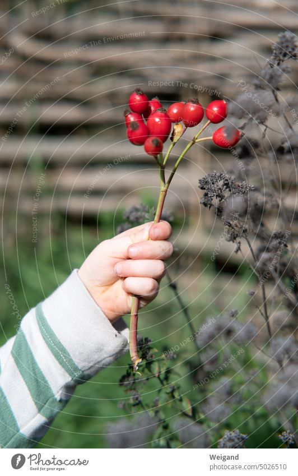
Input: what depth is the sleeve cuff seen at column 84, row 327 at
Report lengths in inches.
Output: 24.4 inches.
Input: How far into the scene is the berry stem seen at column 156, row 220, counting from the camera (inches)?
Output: 20.7 inches.
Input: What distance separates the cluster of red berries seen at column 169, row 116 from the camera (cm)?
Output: 50.4 centimeters.
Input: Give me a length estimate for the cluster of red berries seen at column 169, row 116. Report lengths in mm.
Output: 77 millimeters.
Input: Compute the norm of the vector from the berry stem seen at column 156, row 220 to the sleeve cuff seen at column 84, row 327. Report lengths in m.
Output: 0.139 meters.
